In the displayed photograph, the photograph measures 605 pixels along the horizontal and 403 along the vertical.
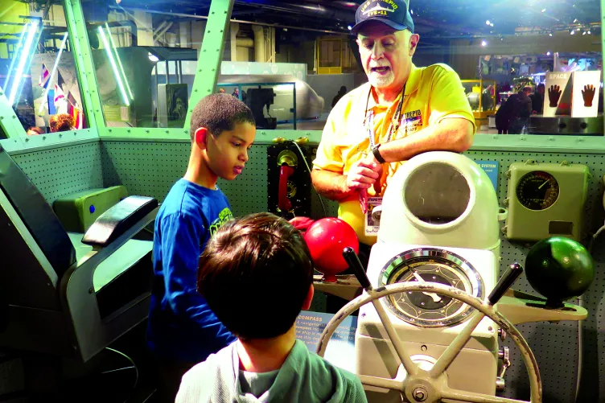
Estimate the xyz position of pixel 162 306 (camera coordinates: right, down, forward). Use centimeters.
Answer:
(-44, 33, 164)

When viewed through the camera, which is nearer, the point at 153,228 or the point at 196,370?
the point at 196,370

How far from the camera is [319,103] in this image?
1143 centimetres

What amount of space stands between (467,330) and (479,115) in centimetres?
915

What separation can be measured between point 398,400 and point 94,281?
1.39m

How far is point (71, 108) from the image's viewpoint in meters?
5.62

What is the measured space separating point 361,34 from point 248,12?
9.36 m

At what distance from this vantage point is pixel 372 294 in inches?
43.9

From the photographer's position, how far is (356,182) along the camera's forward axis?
1.90 meters

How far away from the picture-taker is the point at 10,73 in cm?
305

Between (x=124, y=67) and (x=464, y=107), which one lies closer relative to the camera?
(x=464, y=107)

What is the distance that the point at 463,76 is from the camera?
15.1 metres

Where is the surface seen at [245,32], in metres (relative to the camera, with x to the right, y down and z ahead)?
(-1.58, -4.72, 14.48)

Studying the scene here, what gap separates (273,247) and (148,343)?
3.46 ft

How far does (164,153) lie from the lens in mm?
2953

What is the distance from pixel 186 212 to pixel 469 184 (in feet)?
2.76

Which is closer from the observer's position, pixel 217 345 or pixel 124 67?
pixel 217 345

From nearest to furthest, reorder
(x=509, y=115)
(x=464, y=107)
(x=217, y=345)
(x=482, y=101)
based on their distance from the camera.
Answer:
1. (x=217, y=345)
2. (x=464, y=107)
3. (x=509, y=115)
4. (x=482, y=101)

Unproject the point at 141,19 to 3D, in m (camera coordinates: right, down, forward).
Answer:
(-3.83, -4.34, 12.38)

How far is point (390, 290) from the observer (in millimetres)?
1089

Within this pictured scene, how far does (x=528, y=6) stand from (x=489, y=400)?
12.1 metres

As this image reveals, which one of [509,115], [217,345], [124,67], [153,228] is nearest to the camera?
[217,345]

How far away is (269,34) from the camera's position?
14.7 m
